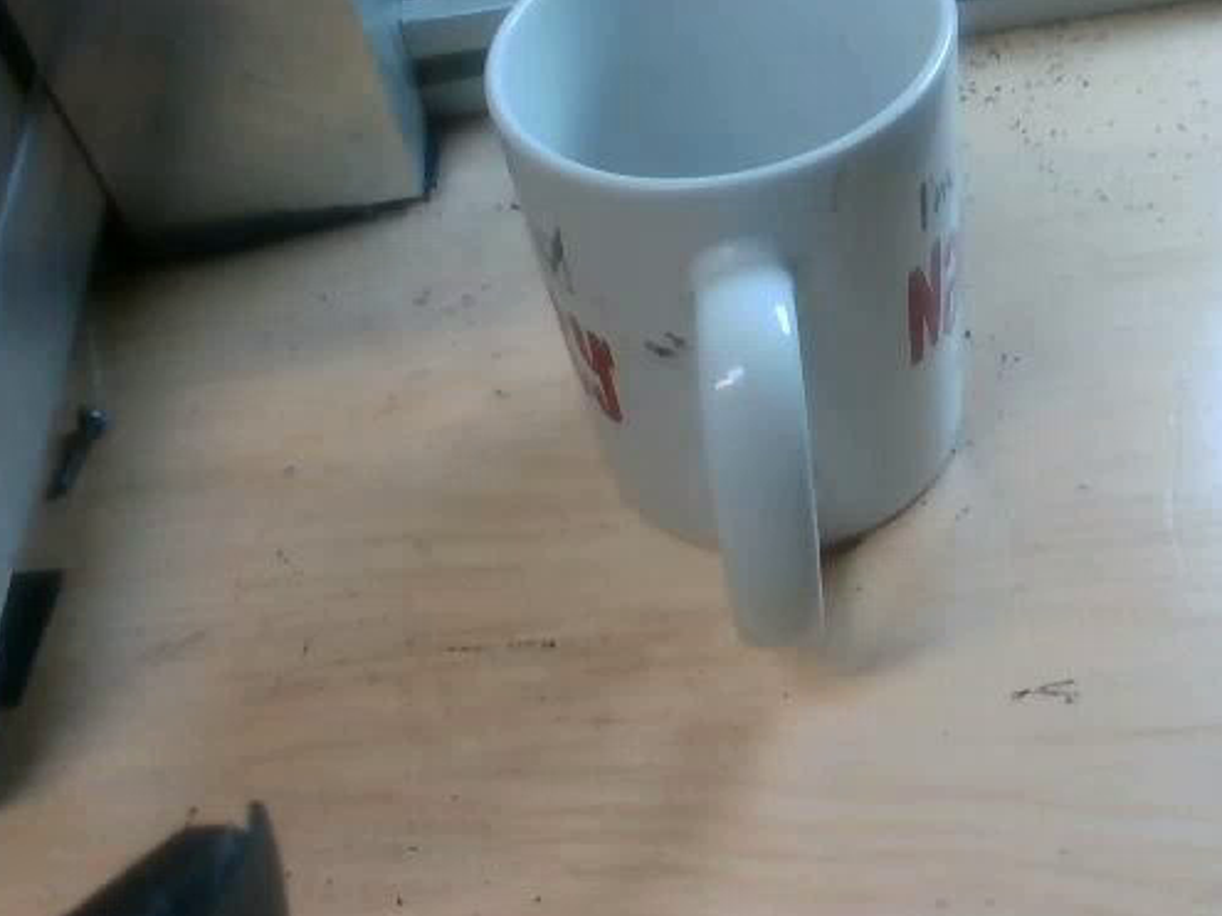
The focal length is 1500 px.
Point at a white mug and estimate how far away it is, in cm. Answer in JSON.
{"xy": [719, 245], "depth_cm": 24.2}
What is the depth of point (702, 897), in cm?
26.3
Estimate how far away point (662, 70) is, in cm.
29.5
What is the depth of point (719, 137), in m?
0.308
